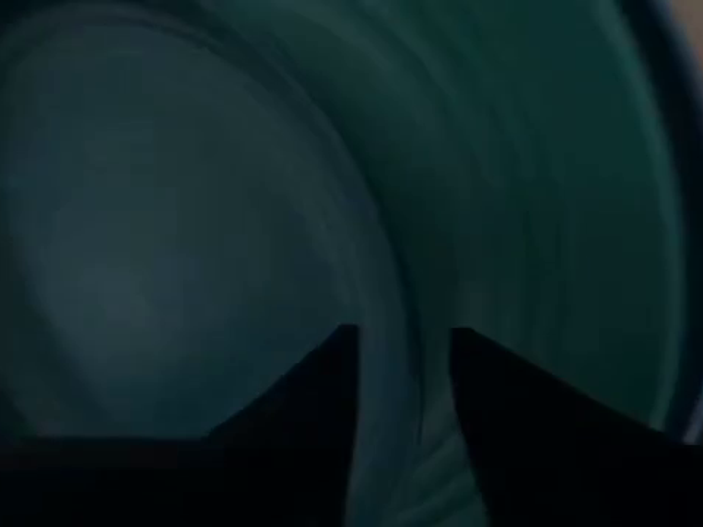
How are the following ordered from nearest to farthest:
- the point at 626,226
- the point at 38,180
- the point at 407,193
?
the point at 626,226 < the point at 407,193 < the point at 38,180

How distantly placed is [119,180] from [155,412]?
0.087 m

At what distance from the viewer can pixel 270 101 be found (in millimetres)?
142

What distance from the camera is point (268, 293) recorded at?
0.157m

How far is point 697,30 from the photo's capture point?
11.0cm

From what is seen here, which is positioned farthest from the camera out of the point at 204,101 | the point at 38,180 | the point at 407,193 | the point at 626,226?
the point at 38,180

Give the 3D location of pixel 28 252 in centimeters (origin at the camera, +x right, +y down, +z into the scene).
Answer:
(-12.3, -0.4, 18.4)

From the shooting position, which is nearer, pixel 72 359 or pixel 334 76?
pixel 334 76

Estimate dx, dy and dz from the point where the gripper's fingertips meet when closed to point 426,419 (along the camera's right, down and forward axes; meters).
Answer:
(0.009, 0.027, 0.033)

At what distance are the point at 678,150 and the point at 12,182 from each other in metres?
0.211

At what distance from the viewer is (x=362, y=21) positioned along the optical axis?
0.123 m

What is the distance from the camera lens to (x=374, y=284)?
13.8 cm

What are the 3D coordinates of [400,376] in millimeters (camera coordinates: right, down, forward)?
(15, 34, 142)

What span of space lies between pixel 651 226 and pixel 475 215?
41 millimetres

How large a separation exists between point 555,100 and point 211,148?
102 mm

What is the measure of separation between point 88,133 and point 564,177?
151mm

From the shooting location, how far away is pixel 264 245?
0.506 ft

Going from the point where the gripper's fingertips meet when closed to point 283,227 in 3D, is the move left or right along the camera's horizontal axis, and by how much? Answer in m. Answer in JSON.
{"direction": "left", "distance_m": 0.035}

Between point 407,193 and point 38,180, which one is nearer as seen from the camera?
point 407,193

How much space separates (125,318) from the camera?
178mm

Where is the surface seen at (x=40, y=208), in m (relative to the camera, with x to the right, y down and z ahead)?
(-0.114, -0.020, 0.177)

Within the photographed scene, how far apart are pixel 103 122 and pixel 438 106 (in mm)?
113

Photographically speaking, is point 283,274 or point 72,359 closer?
point 283,274

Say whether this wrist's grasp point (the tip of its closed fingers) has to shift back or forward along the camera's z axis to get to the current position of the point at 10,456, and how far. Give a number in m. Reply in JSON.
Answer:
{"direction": "back", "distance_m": 0.074}

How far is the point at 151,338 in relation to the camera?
17.7cm

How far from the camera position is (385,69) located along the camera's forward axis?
120 mm

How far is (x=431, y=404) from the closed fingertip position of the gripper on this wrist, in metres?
0.040
